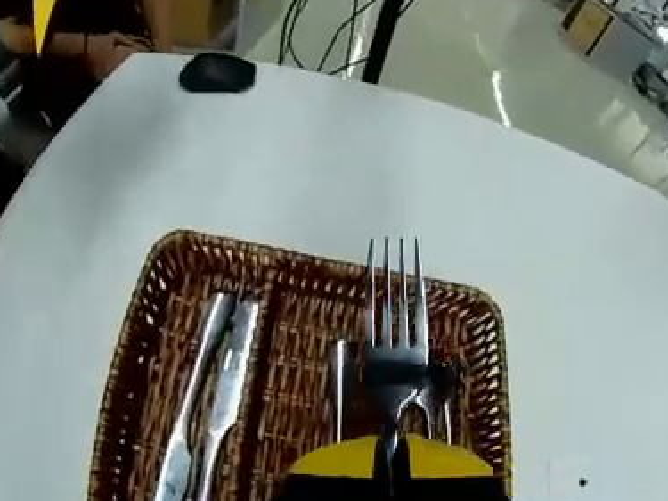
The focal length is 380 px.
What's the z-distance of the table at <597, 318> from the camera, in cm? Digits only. 34
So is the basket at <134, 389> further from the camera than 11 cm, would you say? yes
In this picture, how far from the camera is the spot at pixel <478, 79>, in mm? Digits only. 2335
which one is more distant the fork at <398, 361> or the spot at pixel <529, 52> spot at pixel <529, 52>
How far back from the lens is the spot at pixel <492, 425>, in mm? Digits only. 220
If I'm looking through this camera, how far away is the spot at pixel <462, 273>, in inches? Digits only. 14
